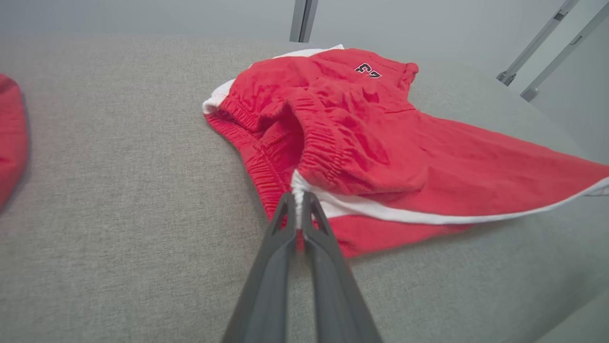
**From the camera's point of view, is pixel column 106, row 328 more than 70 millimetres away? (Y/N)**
Y

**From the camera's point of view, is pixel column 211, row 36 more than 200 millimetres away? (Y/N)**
Y

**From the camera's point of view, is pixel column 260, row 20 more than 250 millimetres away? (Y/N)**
Y

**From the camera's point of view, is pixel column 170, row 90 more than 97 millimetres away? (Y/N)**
Y

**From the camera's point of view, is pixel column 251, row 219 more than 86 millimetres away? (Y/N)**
Y

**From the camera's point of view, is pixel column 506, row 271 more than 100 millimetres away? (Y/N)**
Y

